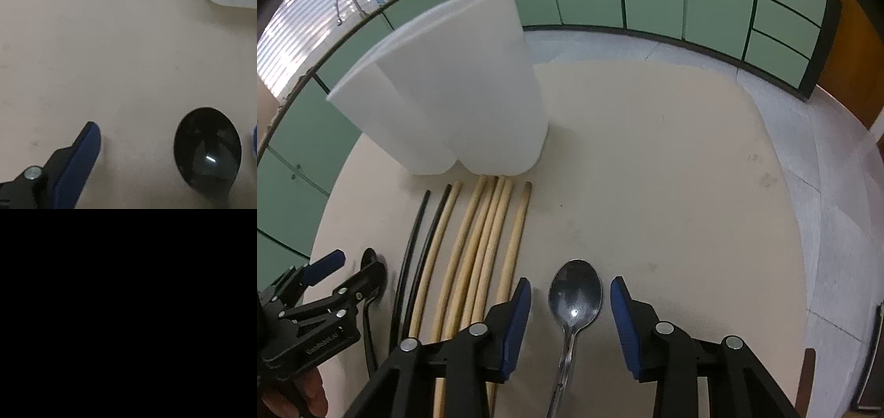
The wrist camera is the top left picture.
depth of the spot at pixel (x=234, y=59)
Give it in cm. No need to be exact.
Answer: Roughly 13 cm.
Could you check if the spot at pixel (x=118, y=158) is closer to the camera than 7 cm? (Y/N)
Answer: N.
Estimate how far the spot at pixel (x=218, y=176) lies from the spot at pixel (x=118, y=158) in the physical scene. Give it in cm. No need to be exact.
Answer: Roughly 6 cm.
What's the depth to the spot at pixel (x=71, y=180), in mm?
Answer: Roughly 91 mm.
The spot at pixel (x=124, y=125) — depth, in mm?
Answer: Roughly 137 mm.
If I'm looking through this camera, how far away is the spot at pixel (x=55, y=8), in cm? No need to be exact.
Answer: Roughly 18 cm.
